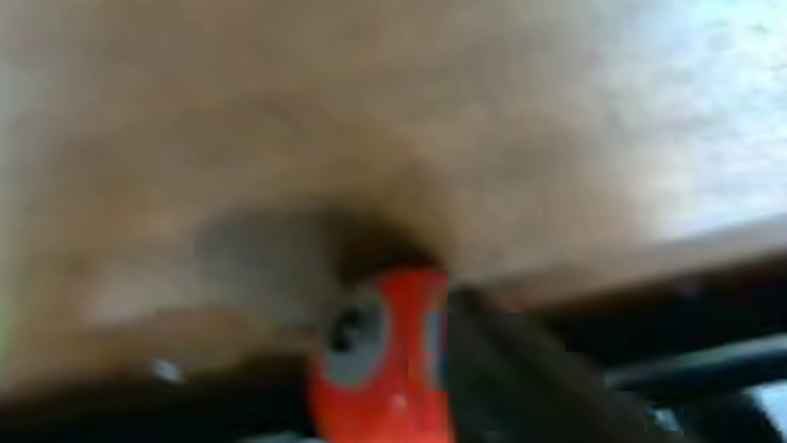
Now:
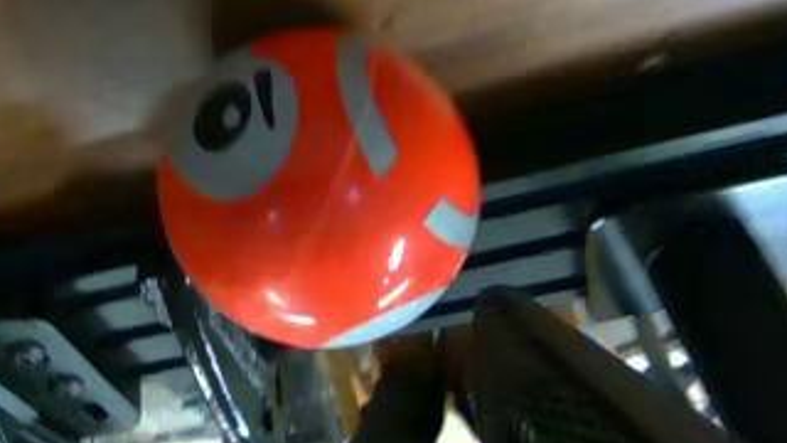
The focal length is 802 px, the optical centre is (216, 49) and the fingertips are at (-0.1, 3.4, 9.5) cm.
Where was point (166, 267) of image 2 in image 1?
[311, 433]
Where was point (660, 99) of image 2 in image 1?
[696, 318]
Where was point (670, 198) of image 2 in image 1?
[713, 394]
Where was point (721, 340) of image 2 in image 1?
out of view
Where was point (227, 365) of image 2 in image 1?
out of view
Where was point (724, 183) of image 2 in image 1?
[751, 385]
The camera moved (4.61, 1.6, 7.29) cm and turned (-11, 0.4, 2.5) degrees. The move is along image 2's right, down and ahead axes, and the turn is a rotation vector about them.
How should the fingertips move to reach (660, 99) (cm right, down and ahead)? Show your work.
Match in image 1: (696, 318)
Lens distortion: small, but the parallax is too slight for a reliable depth
Depth by eye ≈ 17.1 cm
Right of the camera = (x - centre x) * depth / focal length = (660 - 216) * 17.1 / 802 = 9.5 cm
Down from the camera = (y - centre y) * depth / focal length = (99 - 49) * 17.1 / 802 = 1.1 cm
From the fingertips = (right, down, depth) - fingertips = (9.5, 1.1, 17.1) - (-0.1, 3.4, 9.5) = (9.6, -2.3, 7.6) cm
Between the fingers? no
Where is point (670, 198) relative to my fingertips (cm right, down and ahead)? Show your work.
Match in image 1: (713, 394)
Lens distortion: small, but the parallax is too slight for a reliable depth
Depth by eye ≈ 16.9 cm
Right of the camera = (x - centre x) * depth / focal length = (670 - 216) * 16.9 / 802 = 9.6 cm
Down from the camera = (y - centre y) * depth / focal length = (198 - 49) * 16.9 / 802 = 3.1 cm
From the fingertips = (right, down, depth) - fingertips = (9.6, 3.1, 16.9) - (-0.1, 3.4, 9.5) = (9.7, -0.3, 7.4) cm
Between the fingers? no
